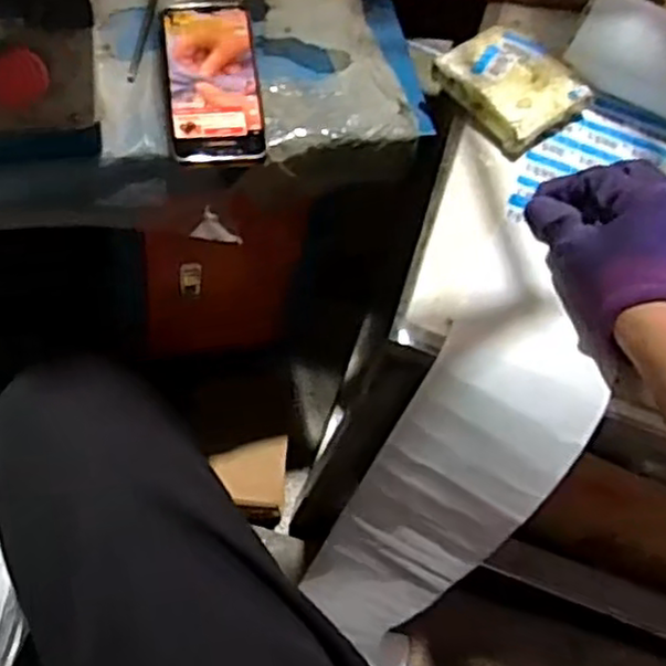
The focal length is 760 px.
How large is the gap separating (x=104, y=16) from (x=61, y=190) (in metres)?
0.163

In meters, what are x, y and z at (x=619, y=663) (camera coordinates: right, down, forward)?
(0.323, 0.390, 0.968)

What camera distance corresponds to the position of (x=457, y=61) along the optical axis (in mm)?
636

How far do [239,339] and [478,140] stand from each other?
1.418ft

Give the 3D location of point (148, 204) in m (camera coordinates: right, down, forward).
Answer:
(-0.161, -0.110, 0.634)

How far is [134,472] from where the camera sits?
1.436 feet

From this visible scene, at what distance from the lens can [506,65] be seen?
25.14 inches

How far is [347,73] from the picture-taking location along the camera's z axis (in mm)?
662

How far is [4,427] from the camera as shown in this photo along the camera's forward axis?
45.8 centimetres

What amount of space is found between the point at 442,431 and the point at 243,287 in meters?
0.418

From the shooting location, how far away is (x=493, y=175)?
0.626 meters

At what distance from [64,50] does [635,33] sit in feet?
1.401

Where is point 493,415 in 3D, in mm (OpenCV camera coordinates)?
(103, 57, 549)

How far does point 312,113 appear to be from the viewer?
636mm

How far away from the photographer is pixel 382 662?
86.4cm

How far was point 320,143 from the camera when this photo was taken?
63.7cm
